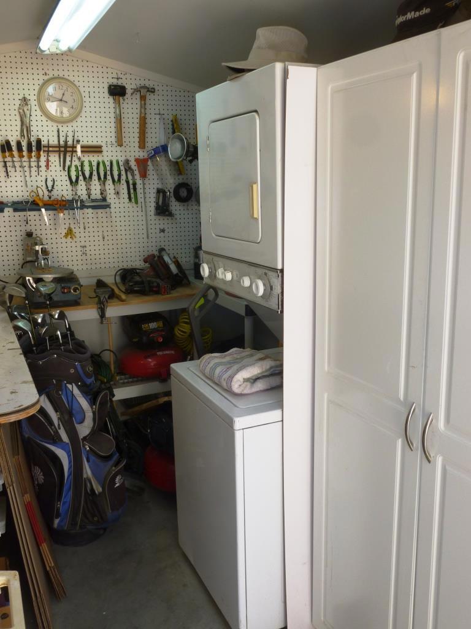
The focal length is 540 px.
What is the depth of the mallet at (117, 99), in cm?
292.2
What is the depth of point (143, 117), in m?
2.960
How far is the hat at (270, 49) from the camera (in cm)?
169.0
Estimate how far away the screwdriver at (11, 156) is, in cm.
275.4
